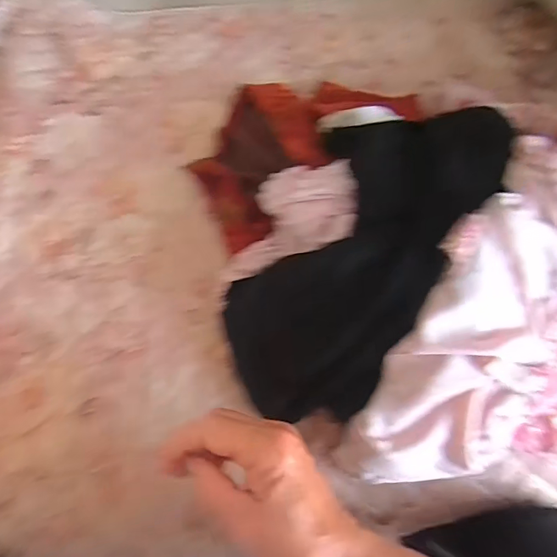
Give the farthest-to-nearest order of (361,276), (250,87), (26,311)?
(250,87)
(26,311)
(361,276)

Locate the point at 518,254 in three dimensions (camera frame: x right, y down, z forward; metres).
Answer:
(0.182, -0.018, 0.332)

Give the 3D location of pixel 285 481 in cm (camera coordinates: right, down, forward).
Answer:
(0.4, 11.0, 23.7)

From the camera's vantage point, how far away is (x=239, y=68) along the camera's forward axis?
581 mm

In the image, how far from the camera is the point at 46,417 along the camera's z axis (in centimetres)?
38.6

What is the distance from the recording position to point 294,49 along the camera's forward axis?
591 mm

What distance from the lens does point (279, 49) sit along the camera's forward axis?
1.942 feet

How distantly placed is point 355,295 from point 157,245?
223 millimetres

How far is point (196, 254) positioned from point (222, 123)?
0.187 metres

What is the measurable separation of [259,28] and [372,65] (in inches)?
6.51

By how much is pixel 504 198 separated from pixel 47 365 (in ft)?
1.370

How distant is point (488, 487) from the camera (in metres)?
0.379

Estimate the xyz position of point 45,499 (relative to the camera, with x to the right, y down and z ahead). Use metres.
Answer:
(-0.192, 0.181, 0.360)

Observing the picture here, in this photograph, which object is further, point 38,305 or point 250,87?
point 250,87

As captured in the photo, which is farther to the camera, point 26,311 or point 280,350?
point 26,311

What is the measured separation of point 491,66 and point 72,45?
579mm

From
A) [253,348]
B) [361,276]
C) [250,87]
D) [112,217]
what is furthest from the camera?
[250,87]

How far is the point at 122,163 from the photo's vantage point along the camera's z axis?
510 mm

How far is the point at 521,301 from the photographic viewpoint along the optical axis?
1.115 feet

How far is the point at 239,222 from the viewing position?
0.446 m

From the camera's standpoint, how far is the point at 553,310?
360 mm

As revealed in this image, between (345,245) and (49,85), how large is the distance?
47.1 centimetres

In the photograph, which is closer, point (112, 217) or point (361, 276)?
point (361, 276)
